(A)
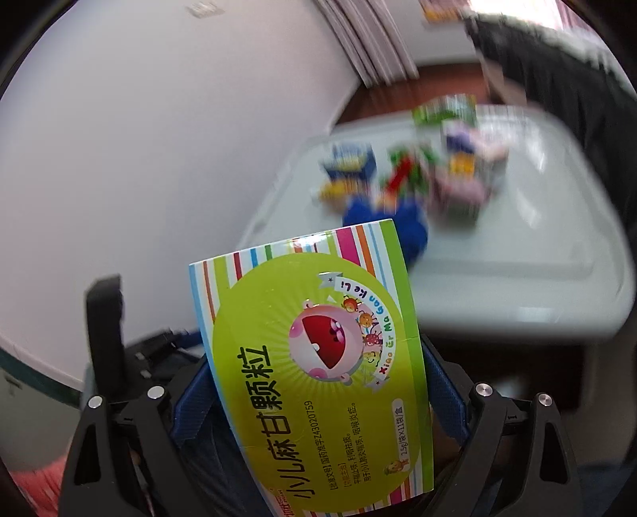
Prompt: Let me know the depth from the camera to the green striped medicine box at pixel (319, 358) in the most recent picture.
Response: 3.5 in

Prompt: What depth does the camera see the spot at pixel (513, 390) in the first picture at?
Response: 14.4 in

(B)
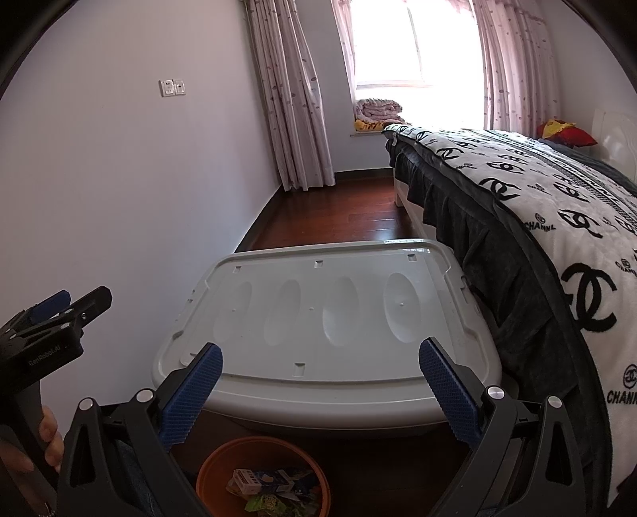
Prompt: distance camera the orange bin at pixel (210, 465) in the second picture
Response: 12.3 in

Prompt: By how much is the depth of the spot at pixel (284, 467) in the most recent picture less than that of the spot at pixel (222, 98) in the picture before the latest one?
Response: 7.8 in

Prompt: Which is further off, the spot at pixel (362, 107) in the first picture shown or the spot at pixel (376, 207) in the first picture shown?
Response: The spot at pixel (362, 107) in the first picture shown

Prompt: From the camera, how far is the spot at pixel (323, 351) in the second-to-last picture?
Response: 3.5 in

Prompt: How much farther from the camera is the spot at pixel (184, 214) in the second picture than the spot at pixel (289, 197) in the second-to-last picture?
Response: 15.9 in

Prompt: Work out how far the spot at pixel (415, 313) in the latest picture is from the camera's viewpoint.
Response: 16.7 in

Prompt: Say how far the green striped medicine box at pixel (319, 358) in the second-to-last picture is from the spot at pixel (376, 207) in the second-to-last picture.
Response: 8.8 in

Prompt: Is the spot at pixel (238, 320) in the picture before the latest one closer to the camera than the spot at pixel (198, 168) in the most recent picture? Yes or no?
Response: Yes

